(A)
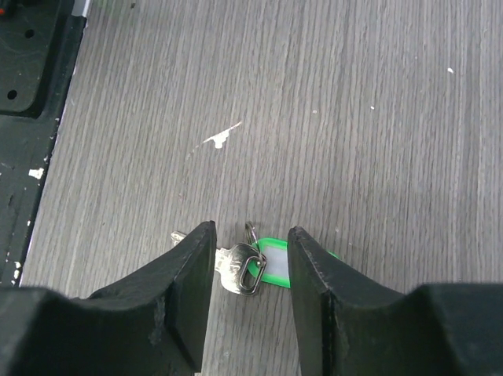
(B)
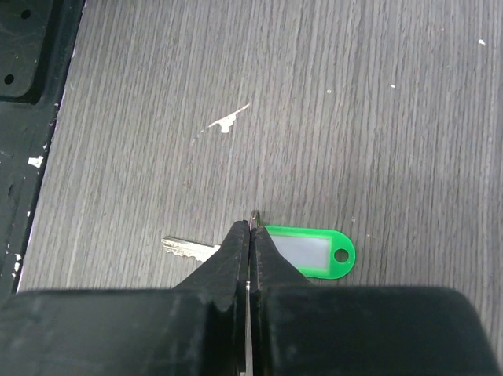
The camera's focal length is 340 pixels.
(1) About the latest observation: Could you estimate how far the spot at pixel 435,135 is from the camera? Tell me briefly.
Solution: Estimated at 15.5 cm.
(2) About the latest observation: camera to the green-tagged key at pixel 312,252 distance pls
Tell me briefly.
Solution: Approximately 15.2 cm.
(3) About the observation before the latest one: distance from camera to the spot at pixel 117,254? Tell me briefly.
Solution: Maybe 18.2 cm.
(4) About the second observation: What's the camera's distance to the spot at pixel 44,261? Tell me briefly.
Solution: It's 17.9 cm away.
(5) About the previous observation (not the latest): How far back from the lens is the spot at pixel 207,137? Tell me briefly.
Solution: Roughly 18.8 cm from the viewpoint.
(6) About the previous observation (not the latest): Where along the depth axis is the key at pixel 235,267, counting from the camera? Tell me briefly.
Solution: About 16.9 cm.
